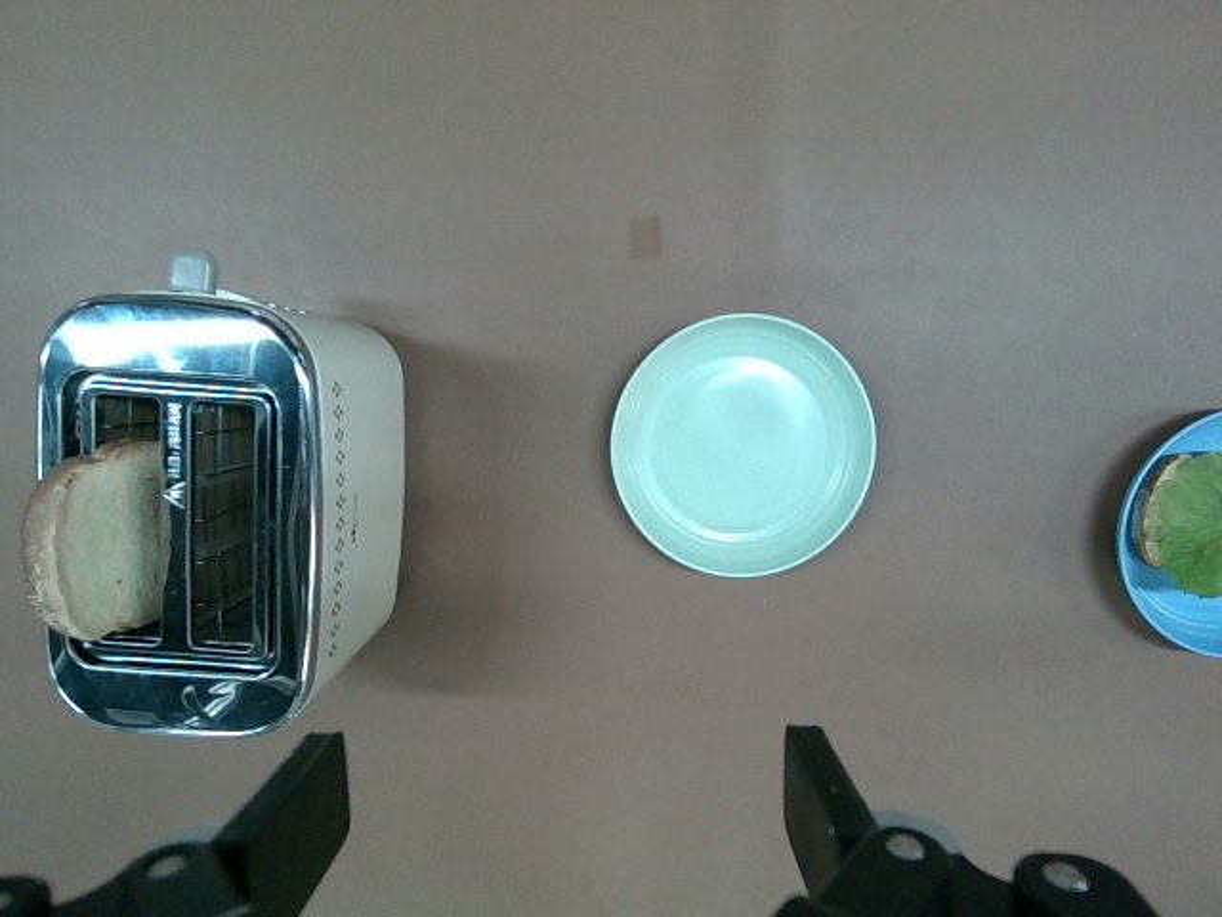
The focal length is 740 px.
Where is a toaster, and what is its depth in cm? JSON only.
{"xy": [270, 402], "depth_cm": 39.3}
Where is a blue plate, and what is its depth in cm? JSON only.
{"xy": [1186, 619], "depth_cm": 58.0}
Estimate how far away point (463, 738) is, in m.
0.61
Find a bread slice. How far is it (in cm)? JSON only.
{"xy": [96, 526], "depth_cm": 38.3}
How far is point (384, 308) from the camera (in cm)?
56.5
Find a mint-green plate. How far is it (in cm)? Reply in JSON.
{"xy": [745, 419], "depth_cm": 56.7}
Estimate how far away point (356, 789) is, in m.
0.61
